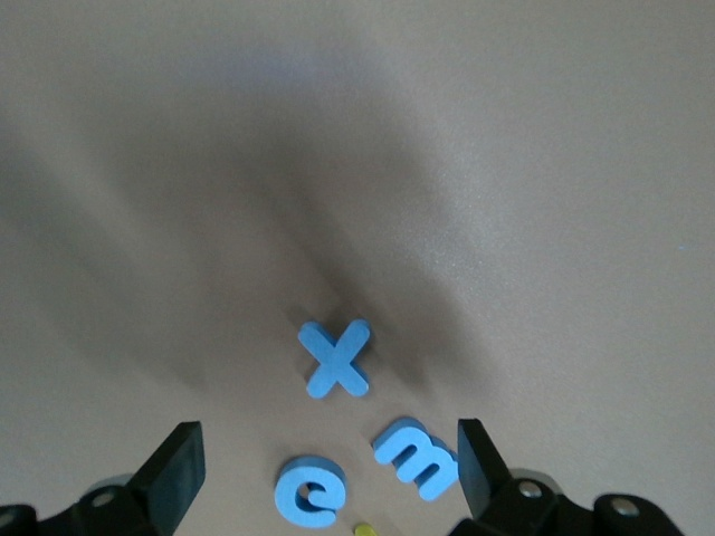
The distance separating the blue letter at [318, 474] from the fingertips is 3.8 cm.
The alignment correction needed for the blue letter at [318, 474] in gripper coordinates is 0.7 cm left and 3.1 cm down.
